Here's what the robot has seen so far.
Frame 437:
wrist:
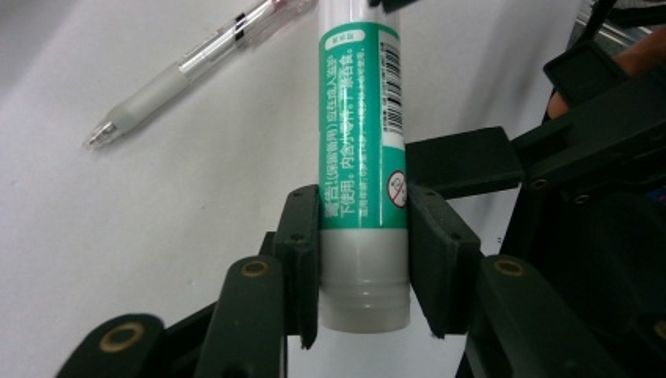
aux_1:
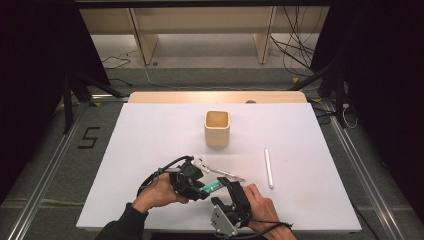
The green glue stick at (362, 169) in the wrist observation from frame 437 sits 7.7 cm from the camera.
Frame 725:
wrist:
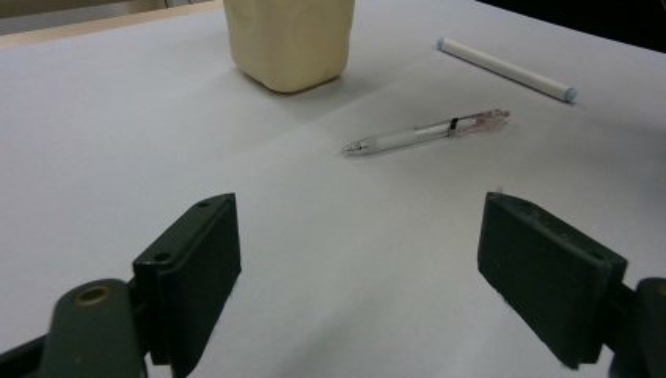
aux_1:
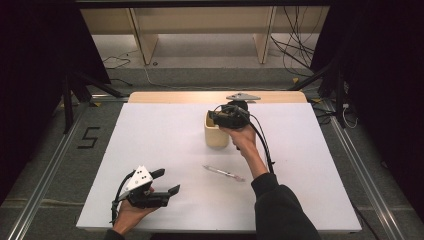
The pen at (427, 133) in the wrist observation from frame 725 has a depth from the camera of 24.9 cm.
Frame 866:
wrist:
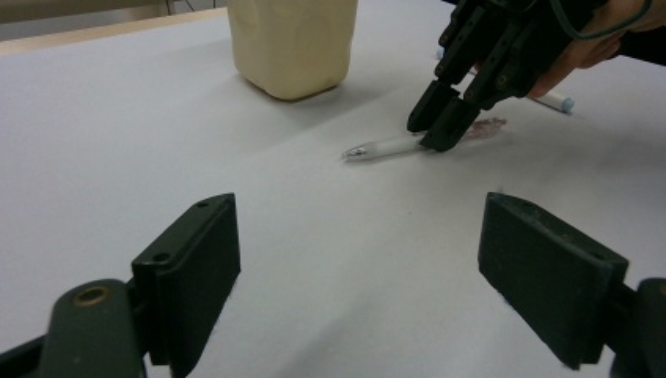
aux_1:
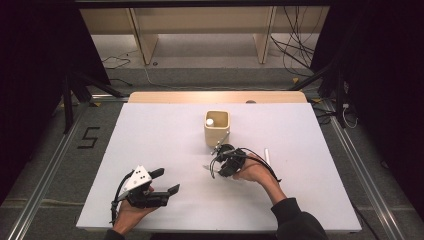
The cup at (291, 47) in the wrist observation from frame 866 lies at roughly 24.5 cm from the camera.
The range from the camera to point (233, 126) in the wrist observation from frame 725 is 24.6 cm.
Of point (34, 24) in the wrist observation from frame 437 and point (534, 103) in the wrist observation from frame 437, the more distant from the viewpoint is point (534, 103) in the wrist observation from frame 437.
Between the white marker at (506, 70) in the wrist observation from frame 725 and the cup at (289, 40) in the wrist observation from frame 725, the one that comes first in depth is the cup.
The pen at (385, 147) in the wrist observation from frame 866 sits 24.0 cm from the camera.
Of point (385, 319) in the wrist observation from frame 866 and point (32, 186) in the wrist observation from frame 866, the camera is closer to point (385, 319) in the wrist observation from frame 866.
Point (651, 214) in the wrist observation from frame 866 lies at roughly 22.4 cm from the camera.
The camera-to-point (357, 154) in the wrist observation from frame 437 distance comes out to 7.8 cm.
